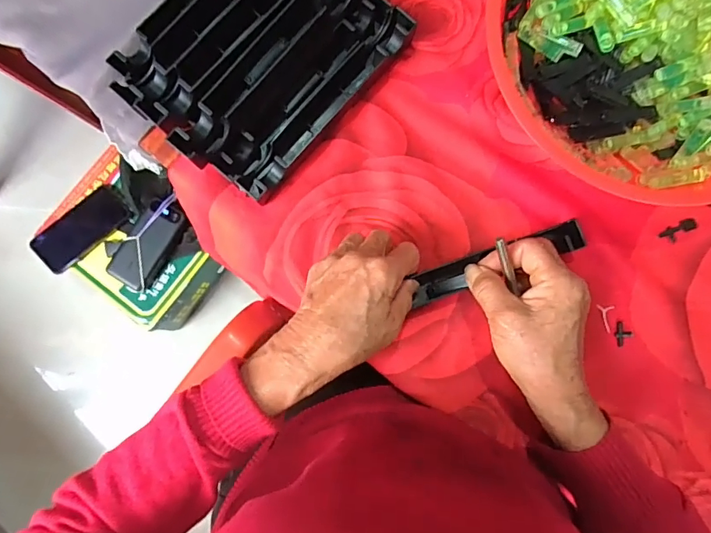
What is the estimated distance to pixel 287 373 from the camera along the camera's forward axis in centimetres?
28.9

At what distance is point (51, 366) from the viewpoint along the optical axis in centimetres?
93.2

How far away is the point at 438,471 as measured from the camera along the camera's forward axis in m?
0.287

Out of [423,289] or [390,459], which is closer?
[390,459]

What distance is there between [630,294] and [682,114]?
14.5 cm

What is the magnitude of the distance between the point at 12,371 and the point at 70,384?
0.109 meters

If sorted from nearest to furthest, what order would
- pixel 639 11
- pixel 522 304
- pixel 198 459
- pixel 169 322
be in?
pixel 198 459 → pixel 522 304 → pixel 639 11 → pixel 169 322

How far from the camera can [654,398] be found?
37.7cm

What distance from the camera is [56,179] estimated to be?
0.980 meters

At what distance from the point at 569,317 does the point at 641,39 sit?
0.761 ft

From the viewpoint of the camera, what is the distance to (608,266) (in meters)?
0.378

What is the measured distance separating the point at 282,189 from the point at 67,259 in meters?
0.613

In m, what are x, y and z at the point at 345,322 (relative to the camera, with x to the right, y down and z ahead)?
(-0.006, 0.035, 0.295)

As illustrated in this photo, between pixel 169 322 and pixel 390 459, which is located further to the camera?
pixel 169 322

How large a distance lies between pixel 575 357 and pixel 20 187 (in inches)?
43.61

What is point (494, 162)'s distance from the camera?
0.391 meters

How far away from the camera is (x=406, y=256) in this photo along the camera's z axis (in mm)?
323

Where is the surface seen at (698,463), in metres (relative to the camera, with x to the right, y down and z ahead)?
(0.276, 0.158, 0.370)

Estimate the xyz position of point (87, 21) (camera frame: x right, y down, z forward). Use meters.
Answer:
(-0.238, -0.218, 0.415)

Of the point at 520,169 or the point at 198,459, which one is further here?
the point at 520,169

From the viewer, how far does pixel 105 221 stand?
0.834m

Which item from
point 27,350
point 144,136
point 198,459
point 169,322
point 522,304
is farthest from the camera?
point 27,350

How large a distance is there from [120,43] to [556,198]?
1.292ft
